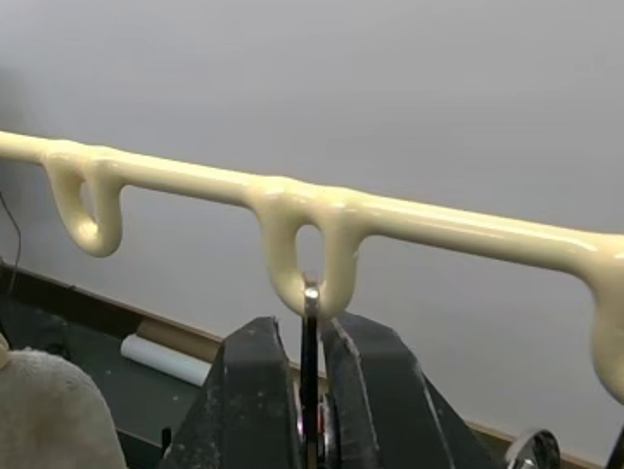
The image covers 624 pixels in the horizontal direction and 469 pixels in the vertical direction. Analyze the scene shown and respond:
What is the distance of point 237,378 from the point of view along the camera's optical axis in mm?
76

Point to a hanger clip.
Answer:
[308, 372]

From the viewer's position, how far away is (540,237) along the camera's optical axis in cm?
8.0

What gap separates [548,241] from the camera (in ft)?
0.264

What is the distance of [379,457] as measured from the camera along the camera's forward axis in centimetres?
6.7

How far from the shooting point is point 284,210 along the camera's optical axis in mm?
95

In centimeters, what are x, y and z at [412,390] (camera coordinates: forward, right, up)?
(7.7, 1.1, -1.8)

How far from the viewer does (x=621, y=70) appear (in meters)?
0.708

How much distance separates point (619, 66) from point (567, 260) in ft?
2.314

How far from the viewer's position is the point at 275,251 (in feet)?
0.330

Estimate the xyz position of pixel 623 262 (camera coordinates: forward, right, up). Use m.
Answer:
(0.080, 0.035, -0.003)

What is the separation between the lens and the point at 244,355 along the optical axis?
0.264 ft
